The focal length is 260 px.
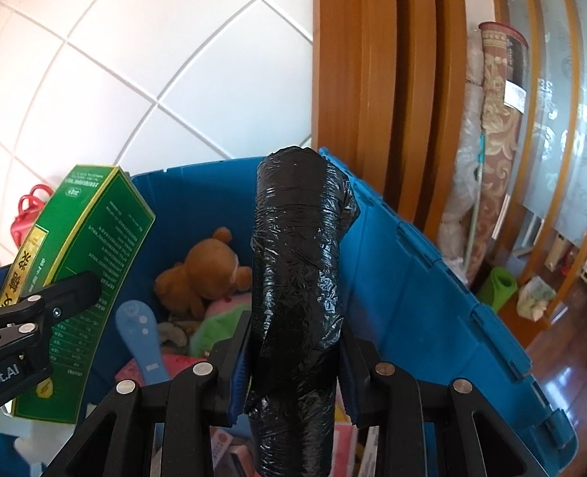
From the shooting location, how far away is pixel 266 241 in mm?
108

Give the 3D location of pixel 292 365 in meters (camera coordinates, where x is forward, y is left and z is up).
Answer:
(0.086, 0.000, -0.045)

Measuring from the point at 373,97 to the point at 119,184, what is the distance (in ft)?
2.077

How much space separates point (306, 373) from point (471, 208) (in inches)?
38.32

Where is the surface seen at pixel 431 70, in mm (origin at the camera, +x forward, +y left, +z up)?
(547, -380, 470)

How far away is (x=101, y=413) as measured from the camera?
1.78 inches

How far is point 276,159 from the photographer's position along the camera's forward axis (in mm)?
117

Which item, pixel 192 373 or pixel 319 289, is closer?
pixel 192 373

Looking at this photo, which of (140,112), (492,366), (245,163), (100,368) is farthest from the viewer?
(140,112)

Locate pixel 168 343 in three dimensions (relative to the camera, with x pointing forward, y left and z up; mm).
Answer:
(387, 214, -177)

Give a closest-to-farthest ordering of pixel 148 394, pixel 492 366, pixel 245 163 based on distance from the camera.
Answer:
pixel 148 394 → pixel 492 366 → pixel 245 163

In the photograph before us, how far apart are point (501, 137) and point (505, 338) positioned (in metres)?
0.900

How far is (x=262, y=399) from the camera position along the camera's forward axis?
8.6cm

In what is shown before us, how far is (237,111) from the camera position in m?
0.651

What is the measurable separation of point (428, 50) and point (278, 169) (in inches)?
28.72

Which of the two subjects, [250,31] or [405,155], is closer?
[250,31]

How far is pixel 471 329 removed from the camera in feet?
0.466

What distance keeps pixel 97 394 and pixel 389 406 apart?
323 mm

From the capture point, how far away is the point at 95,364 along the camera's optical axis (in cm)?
21.9

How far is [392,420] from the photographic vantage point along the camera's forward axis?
50 mm

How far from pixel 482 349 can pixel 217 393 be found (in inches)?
6.43

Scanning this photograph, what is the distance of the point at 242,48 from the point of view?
0.560 metres

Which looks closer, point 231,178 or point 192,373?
point 192,373
